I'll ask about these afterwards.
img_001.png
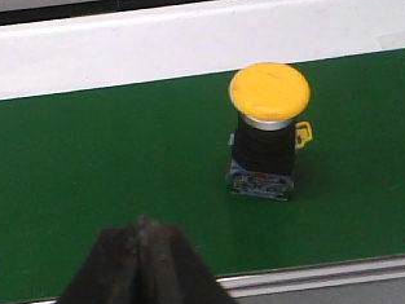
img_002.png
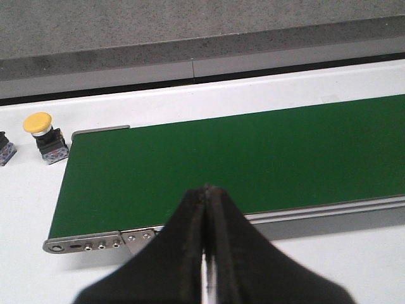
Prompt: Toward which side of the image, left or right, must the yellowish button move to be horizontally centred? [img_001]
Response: left

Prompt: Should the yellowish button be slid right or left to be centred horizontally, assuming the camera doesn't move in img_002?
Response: right

